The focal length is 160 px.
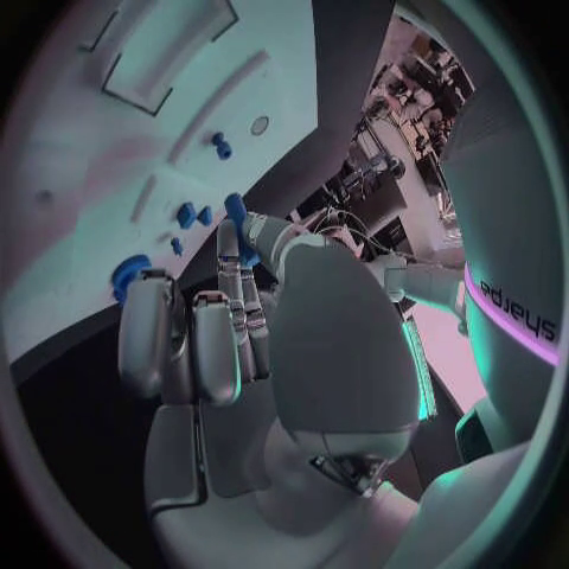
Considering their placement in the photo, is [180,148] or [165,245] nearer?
[180,148]

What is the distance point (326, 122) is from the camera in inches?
8.74

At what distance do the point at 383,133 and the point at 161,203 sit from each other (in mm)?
3498

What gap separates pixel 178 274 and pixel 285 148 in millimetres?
313

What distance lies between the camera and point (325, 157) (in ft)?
1.177

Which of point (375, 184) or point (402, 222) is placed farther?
point (402, 222)

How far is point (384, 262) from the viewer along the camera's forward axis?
425 mm

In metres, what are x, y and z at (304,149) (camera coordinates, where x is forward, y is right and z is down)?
(0.268, 0.045, -0.207)

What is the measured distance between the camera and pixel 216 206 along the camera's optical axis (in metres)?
0.228

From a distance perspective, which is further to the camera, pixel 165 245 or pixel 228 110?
pixel 165 245

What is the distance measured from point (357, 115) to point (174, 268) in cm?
46.6

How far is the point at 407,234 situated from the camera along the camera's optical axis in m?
2.400

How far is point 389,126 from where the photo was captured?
198.9cm

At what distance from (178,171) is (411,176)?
11.477 ft

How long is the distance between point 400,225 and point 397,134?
55.59 inches

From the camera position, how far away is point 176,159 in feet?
0.364

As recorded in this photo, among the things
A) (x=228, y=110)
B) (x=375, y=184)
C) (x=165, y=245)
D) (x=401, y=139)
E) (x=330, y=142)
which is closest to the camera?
(x=228, y=110)

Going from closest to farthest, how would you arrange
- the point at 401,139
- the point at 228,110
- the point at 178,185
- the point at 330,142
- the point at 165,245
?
1. the point at 228,110
2. the point at 178,185
3. the point at 165,245
4. the point at 330,142
5. the point at 401,139

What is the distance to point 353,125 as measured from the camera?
0.276m

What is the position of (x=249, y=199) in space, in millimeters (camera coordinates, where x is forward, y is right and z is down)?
(305, -64, -136)

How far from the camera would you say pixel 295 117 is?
0.169 meters

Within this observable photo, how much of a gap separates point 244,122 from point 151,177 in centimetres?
9.9

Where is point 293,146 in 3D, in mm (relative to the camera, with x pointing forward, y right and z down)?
(229, 21, -183)
